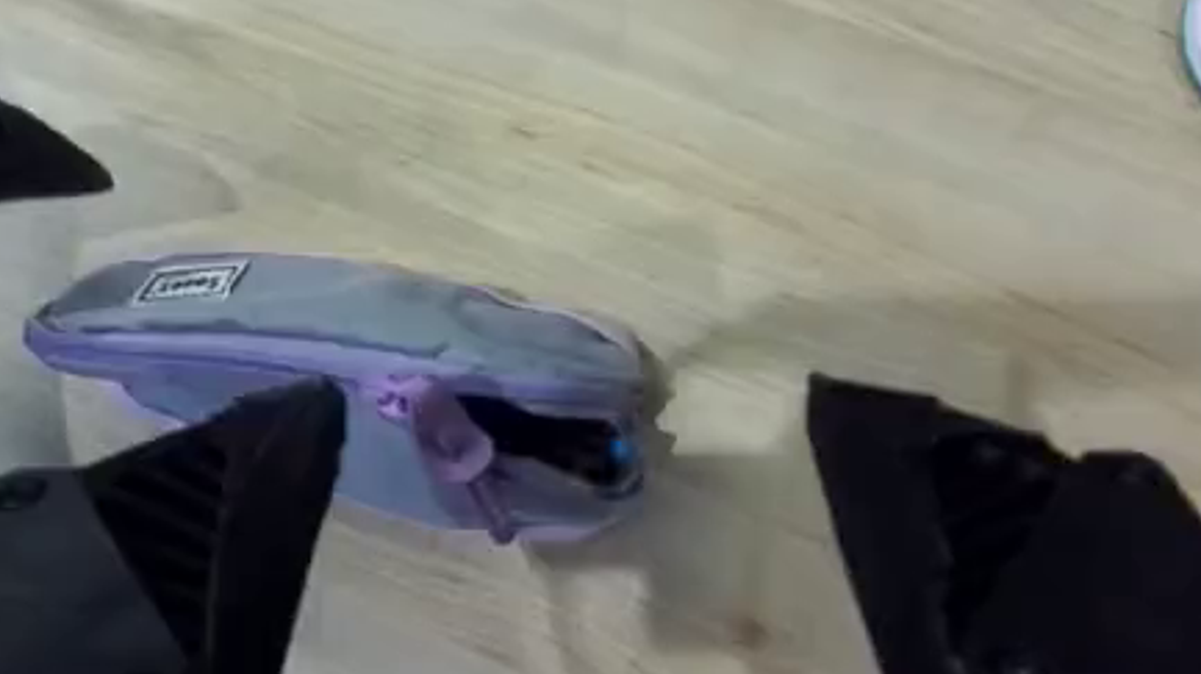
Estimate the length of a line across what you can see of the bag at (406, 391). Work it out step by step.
True size ≈ 20.6 cm
Opposite edges: (59, 295), (644, 457)
Size in the image = √((644 - 59)² + (457 - 295)²) = 607 px
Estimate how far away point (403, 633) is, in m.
0.393
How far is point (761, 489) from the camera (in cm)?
37.2
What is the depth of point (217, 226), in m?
0.421
